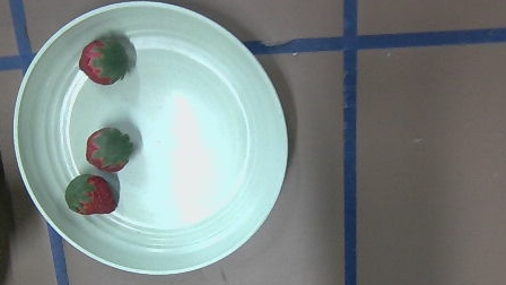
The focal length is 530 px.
Would you mind estimating how wide the plate is (millimetres)?

196

Find the depth of the plate. In millimetres, please.

390

